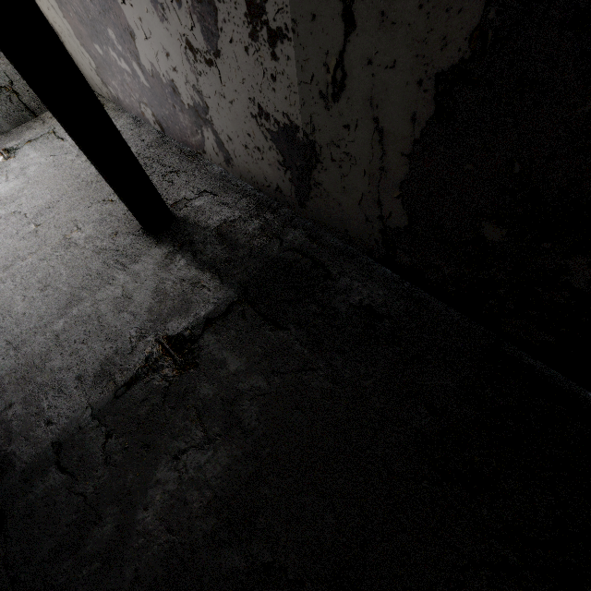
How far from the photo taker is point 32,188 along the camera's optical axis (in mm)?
6648

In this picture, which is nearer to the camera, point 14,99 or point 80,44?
point 80,44

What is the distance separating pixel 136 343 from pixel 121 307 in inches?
29.9

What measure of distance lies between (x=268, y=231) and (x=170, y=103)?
134 inches

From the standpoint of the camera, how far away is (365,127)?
9.96 ft

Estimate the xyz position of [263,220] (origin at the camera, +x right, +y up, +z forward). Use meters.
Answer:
(-0.57, 1.35, 5.28)

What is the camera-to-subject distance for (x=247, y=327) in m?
4.25

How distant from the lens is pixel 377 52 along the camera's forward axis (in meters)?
2.45

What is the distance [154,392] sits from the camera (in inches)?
154

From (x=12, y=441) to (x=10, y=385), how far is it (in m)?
0.84

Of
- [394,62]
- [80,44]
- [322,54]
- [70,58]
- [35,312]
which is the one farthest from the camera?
[80,44]

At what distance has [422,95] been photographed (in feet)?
7.98

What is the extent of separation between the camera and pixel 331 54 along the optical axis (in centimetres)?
274

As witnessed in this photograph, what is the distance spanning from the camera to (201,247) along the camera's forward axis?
16.9 ft

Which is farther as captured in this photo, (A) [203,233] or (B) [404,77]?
(A) [203,233]

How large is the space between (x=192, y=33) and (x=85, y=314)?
171 inches

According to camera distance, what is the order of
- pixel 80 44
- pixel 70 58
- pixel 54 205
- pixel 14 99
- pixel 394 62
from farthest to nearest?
1. pixel 14 99
2. pixel 80 44
3. pixel 54 205
4. pixel 70 58
5. pixel 394 62

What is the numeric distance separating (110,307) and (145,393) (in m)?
1.66

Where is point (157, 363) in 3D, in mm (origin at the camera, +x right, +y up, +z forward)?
(-1931, -949, 4133)

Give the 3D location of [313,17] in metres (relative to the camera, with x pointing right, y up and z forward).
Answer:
(0.16, 2.48, 2.63)

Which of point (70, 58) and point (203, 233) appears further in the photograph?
point (203, 233)

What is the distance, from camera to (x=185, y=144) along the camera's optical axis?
673cm

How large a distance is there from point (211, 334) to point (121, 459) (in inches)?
71.1
